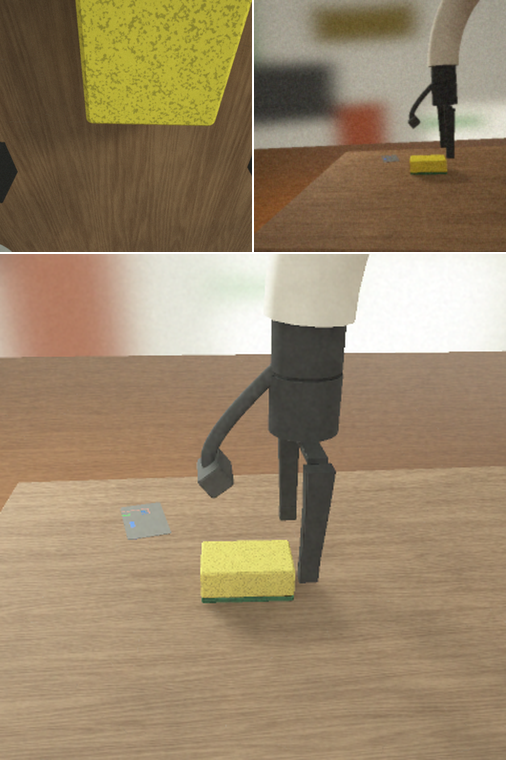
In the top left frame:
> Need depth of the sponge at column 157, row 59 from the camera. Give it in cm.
9.5 centimeters
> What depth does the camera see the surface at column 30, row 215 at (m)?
0.227 meters
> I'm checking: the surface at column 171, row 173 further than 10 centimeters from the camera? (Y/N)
Y
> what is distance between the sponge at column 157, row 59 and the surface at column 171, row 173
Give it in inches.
4.7 inches
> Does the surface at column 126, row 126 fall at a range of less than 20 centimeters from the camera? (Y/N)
Y
